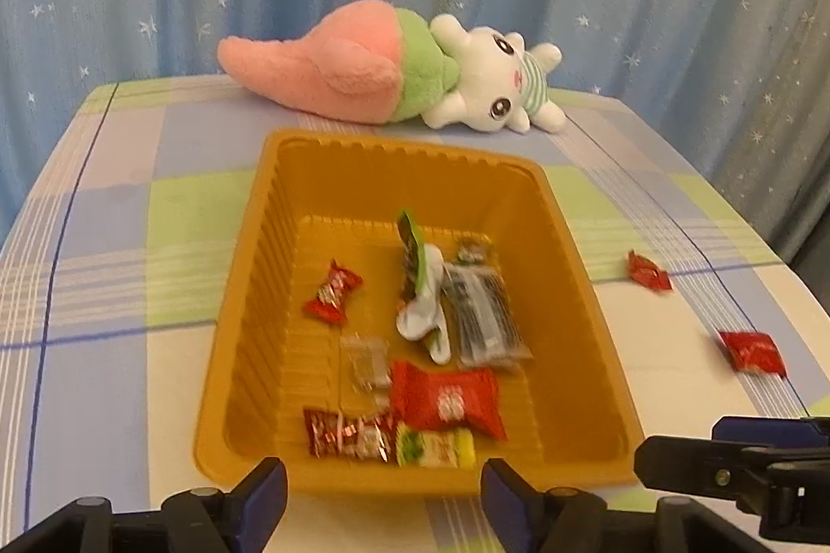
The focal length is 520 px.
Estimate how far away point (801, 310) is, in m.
0.438
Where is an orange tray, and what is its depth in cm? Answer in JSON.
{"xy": [326, 195], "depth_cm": 38.3}
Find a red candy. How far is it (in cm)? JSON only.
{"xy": [431, 402], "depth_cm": 28.6}
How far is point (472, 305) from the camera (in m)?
0.331
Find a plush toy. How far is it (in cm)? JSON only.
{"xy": [372, 63], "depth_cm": 42.1}
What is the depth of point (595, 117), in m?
0.642
